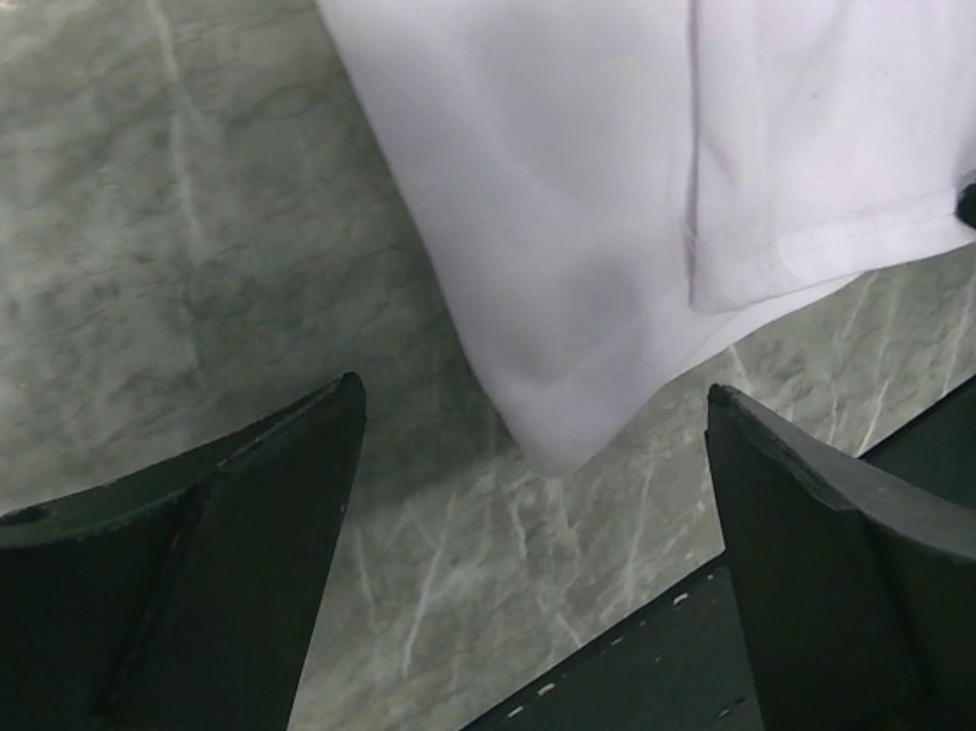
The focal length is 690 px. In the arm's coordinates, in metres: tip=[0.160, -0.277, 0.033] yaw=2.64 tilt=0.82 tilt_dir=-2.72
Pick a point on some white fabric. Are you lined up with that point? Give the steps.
White fabric: pixel (663, 113)
Where the gripper would land if lowered vertically: (491, 371)
Offset right in the picture ≈ 0.050 m
Offset up in the picture ≈ 0.061 m
Picture right, in the arm's axes = (cos(yaw), sin(yaw)) = (cos(2.64), sin(2.64)) = (-0.877, 0.481)
Picture up, in the arm's axes = (-sin(yaw), cos(yaw)) = (-0.481, -0.877)
Move = offset right * picture right + offset up * picture up = 0.050 * (-0.877, 0.481) + 0.061 * (-0.481, -0.877) = (-0.073, -0.029) m
Target = tip + move = (0.160, -0.277) + (-0.073, -0.029) = (0.087, -0.306) m
Length of the move = sqrt((-0.073)^2 + (-0.029)^2) = 0.079 m
Lined up (within 0.02 m)? 0.079 >= 0.02, so no
